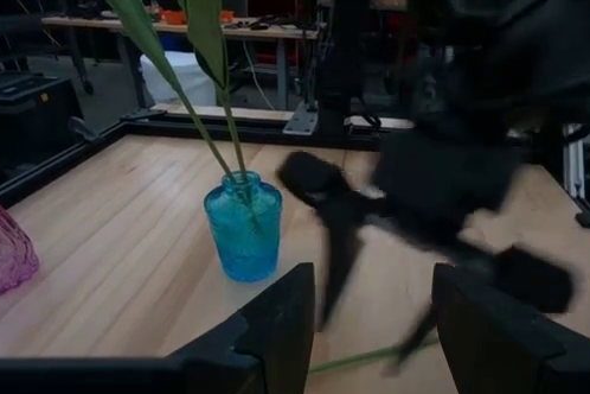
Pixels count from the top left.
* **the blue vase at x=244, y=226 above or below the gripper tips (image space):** above
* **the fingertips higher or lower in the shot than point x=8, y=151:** lower
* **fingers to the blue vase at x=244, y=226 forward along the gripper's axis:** 210 mm
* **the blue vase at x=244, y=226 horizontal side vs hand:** left
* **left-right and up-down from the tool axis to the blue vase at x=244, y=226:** 96 mm left / 64 mm down
